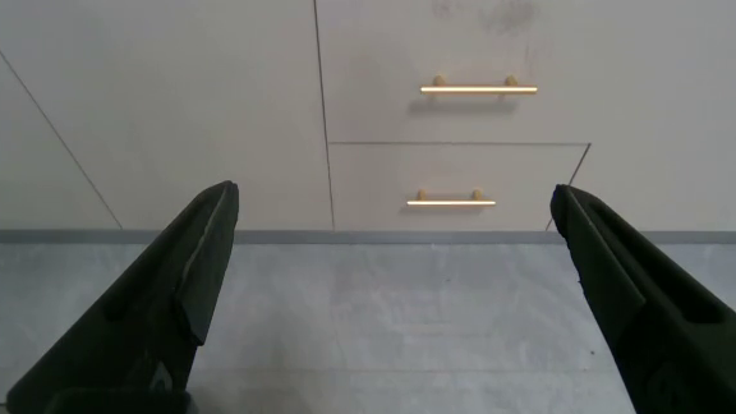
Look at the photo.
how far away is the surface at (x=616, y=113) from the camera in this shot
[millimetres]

It's 612 millimeters away.

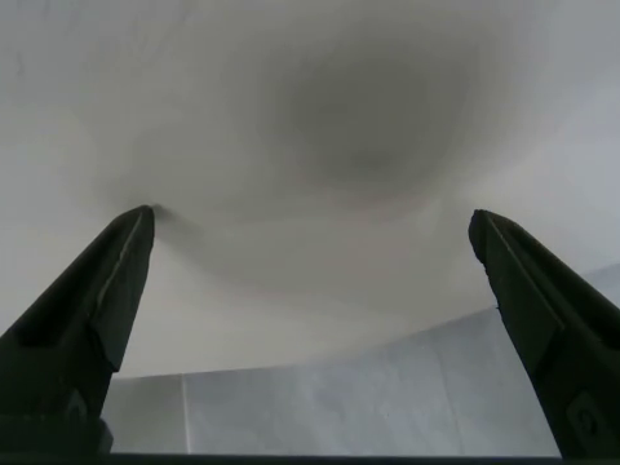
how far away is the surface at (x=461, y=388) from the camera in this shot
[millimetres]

It's 586 millimeters away.

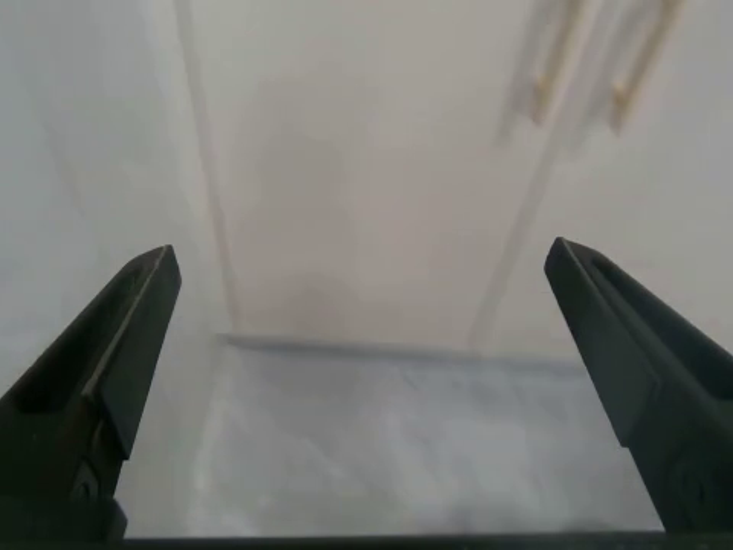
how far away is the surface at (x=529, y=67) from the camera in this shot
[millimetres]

It's 500 millimeters away.

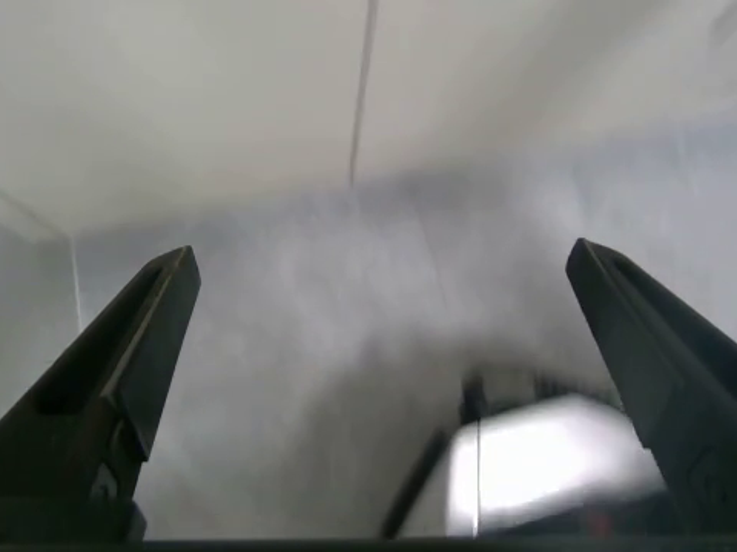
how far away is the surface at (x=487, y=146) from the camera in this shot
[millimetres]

It's 709 millimeters away.

